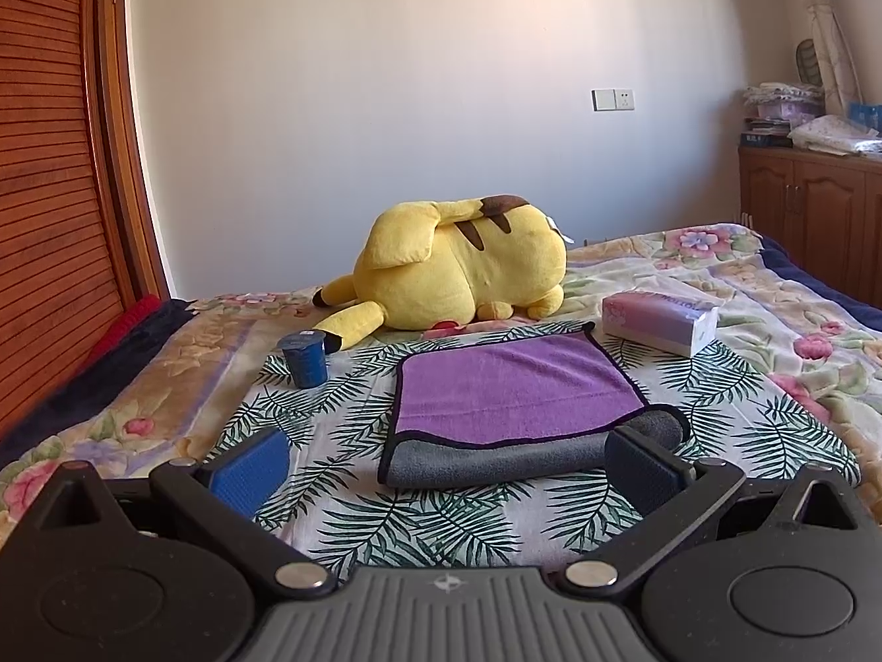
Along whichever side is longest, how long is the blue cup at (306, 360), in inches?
~3.3 in
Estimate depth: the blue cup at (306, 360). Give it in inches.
~25.6 in
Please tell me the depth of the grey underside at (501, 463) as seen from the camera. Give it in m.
~0.439 m
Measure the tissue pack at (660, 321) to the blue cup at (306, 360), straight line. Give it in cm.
~48.9 cm
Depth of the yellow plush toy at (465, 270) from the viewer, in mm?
~866 mm
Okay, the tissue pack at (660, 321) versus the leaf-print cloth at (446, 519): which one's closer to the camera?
the leaf-print cloth
